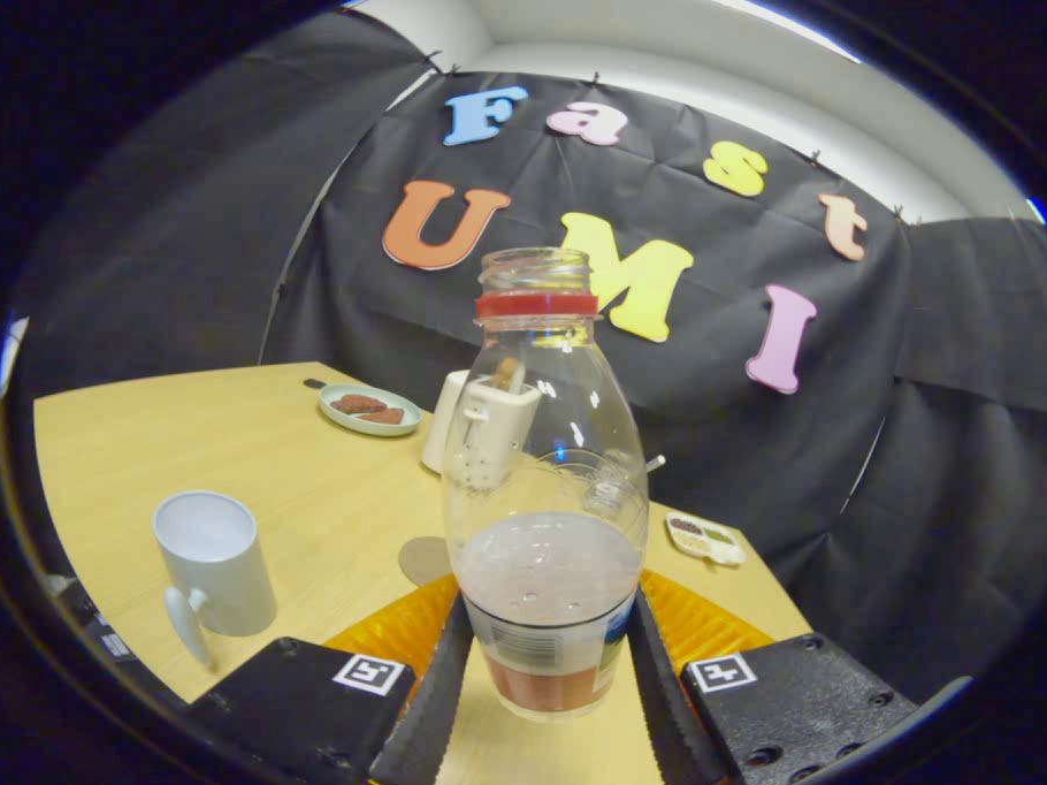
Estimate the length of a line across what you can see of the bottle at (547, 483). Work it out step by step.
True size ≈ 5.3 cm
Edges: (444, 488), (645, 479)
Size in pixels = √((645 − 444)² + (488 − 479)²) = 201 px
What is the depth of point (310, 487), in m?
0.361
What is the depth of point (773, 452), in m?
0.816
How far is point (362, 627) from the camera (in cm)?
8.7
